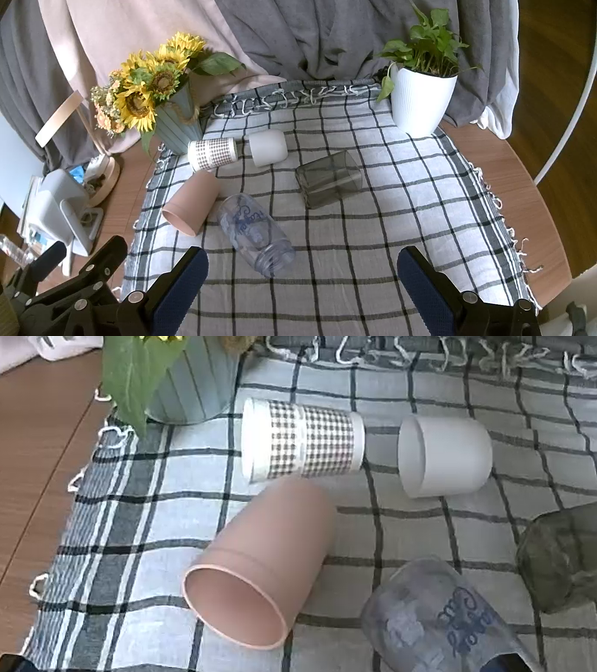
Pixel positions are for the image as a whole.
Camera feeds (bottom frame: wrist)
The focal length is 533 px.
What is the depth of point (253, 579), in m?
0.296
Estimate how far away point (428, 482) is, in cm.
39.0
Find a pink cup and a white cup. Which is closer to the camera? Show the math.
Pink cup: pixel (262, 561), depth ≈ 30.5 cm
White cup: pixel (443, 458), depth ≈ 38.3 cm
Depths: 30.5 < 38.3
Closer: pink cup
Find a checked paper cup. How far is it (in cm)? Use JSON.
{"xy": [301, 440], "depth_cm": 40.5}
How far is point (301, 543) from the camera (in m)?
0.332
